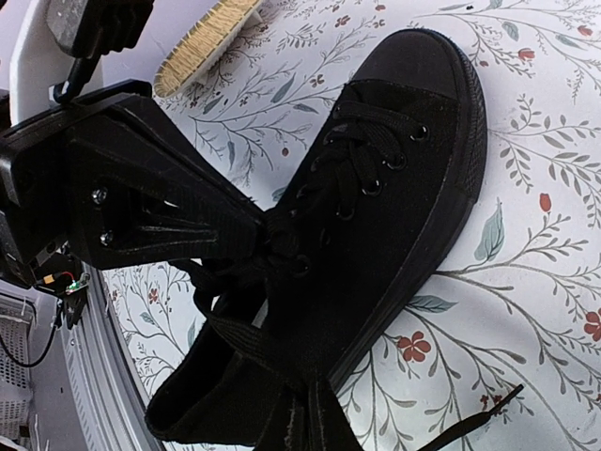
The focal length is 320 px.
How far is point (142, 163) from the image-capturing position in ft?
0.32

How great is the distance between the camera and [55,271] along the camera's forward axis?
0.39 m

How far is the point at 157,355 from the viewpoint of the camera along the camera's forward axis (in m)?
0.24

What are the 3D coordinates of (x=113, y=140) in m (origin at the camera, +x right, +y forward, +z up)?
(-0.066, 0.097, 0.029)

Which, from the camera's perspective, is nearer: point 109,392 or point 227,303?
point 227,303

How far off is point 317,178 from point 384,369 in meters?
0.10

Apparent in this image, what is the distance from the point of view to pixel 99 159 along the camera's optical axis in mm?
92

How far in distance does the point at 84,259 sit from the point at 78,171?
0.05 metres

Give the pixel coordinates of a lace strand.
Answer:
(235, 340)

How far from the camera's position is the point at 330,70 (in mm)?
240

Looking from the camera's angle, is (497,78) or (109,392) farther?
(109,392)

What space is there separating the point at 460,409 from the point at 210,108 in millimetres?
349

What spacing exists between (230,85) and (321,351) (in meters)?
0.30

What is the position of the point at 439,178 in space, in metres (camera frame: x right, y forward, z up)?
(0.058, 0.126, 0.019)

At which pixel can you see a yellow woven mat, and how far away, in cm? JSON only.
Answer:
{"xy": [207, 42], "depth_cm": 40.6}

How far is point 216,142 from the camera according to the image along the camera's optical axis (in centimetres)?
29.7

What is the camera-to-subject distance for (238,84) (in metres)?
0.32

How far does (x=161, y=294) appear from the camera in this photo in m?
0.26

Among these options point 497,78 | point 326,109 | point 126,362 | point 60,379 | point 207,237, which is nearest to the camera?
point 207,237
